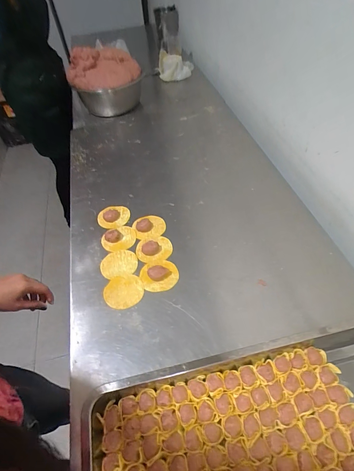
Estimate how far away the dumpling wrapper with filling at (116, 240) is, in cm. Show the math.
Edge pixels: (101, 239), (136, 239)
True size ~ 8.6 cm
Size in the image = 136 - 101 = 35 px
Focal length ~ 280 px
Depth = focal length * true size / size in the image = 280 * 8.6 / 35 = 68.8 cm
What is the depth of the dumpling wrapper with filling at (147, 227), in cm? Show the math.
Edge pixels: (132, 227), (166, 227)
True size ~ 8.6 cm
Size in the image = 166 - 132 = 34 px
Depth = focal length * true size / size in the image = 280 * 8.6 / 34 = 70.8 cm
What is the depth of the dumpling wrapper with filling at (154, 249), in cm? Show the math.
Edge pixels: (135, 252), (172, 246)
True size ~ 8.8 cm
Size in the image = sqrt((172 - 135)**2 + (252 - 246)**2) = 37 px
Depth = focal length * true size / size in the image = 280 * 8.8 / 37 = 66.6 cm
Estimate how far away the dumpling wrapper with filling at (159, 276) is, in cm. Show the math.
Edge pixels: (139, 276), (179, 276)
True size ~ 8.8 cm
Size in the image = 179 - 139 = 40 px
Depth = focal length * true size / size in the image = 280 * 8.8 / 40 = 61.6 cm
